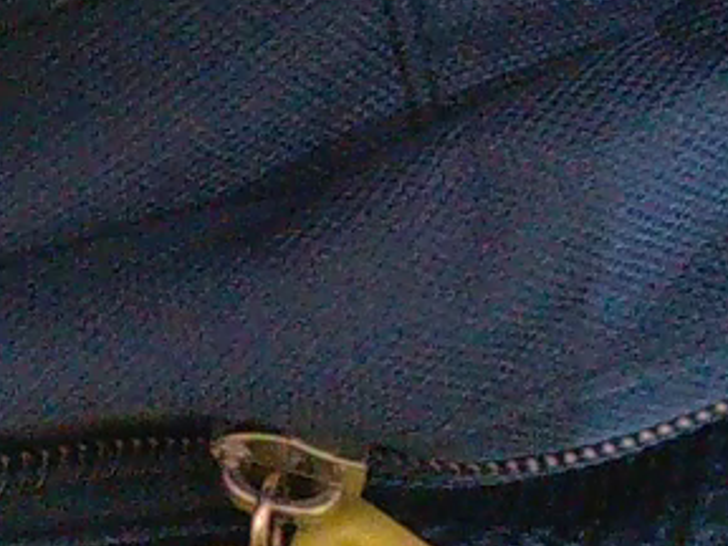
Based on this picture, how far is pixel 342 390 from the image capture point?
93mm

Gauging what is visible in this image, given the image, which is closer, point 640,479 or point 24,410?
point 24,410

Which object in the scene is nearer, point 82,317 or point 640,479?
point 82,317

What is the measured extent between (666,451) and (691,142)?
1.48 inches

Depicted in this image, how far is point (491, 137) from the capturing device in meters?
0.091

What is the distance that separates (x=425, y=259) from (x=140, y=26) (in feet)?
0.107

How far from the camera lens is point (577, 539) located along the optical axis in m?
0.110

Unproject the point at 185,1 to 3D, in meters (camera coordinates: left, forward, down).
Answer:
(0.015, 0.082, -0.023)

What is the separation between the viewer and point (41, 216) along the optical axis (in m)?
0.087

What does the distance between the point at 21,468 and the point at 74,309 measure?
0.017 metres

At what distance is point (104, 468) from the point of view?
0.095 m

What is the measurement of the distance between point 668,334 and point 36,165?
0.206 ft

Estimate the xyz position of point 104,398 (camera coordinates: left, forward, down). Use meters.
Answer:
(0.024, 0.091, 0.012)

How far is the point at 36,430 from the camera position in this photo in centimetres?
9.2

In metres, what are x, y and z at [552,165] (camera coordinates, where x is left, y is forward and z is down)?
(-0.017, 0.092, -0.010)

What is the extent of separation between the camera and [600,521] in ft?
0.363

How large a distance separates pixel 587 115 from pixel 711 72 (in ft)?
0.041

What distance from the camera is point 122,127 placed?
8.5 cm

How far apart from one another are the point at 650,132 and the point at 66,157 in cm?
5.3

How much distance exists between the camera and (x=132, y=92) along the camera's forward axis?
0.084 metres
